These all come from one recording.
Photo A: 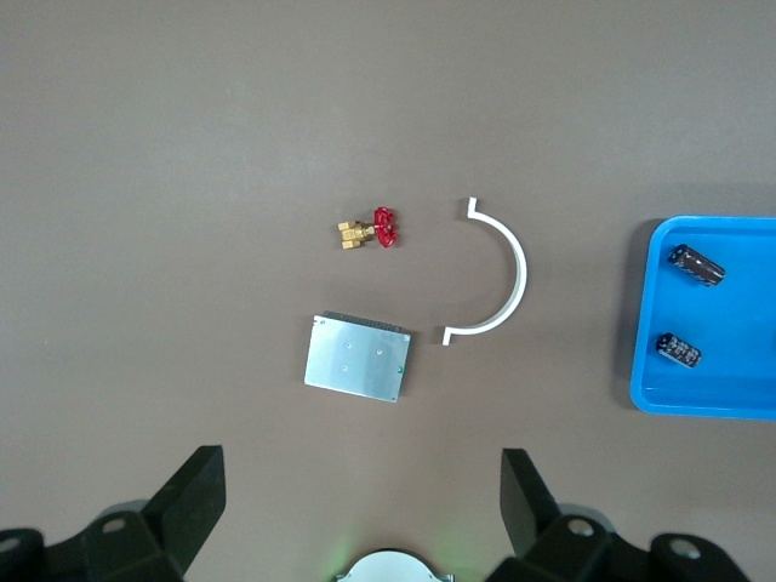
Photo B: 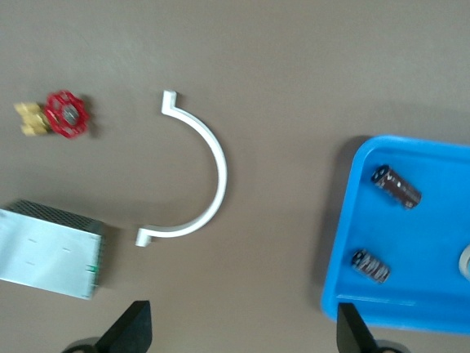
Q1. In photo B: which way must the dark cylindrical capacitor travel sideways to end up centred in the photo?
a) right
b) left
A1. b) left

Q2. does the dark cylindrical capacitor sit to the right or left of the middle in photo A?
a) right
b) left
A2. a) right

